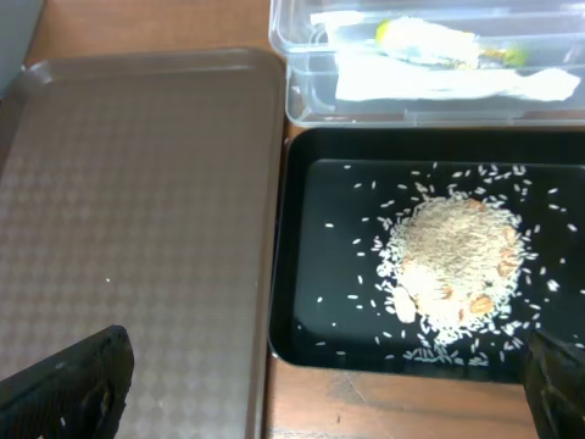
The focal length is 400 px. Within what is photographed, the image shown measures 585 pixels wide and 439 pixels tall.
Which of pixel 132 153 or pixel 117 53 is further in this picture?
pixel 117 53

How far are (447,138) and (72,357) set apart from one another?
0.304 metres

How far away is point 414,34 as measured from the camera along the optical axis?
350 millimetres

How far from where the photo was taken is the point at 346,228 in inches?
13.19

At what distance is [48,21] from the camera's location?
0.484 m

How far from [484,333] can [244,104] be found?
0.296m

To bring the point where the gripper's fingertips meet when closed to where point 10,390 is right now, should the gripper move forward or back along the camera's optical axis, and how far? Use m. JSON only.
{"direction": "back", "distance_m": 0.028}

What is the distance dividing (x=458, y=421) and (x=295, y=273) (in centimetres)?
16.5

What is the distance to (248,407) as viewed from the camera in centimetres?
30.4

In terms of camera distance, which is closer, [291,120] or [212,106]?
[291,120]

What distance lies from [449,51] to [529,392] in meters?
0.324

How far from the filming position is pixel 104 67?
0.435m

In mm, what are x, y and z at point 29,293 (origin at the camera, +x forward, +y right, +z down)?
(368, -233, 66)

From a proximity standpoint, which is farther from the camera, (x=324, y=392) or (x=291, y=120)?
(x=291, y=120)

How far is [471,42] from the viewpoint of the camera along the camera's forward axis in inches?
13.02

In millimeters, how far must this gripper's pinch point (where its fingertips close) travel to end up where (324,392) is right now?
229

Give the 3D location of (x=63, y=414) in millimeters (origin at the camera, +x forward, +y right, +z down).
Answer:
(78, -43, 37)

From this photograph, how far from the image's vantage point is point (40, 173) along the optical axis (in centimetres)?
40.7

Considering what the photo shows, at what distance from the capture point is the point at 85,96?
430mm

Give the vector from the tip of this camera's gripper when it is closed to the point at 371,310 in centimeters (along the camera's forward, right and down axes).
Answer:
(21.6, 5.6, 3.8)

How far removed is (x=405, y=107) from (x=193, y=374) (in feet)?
0.946

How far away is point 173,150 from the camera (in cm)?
39.0

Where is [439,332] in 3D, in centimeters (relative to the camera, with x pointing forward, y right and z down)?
(29.7, 11.3, 8.7)

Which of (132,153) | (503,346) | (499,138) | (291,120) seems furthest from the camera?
(132,153)

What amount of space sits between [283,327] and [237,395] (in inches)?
2.49

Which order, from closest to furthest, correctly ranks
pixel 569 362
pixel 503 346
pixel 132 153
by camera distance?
pixel 569 362 < pixel 503 346 < pixel 132 153

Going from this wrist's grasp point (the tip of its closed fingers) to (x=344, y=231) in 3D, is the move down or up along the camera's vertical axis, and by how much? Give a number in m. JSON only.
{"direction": "up", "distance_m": 0.025}
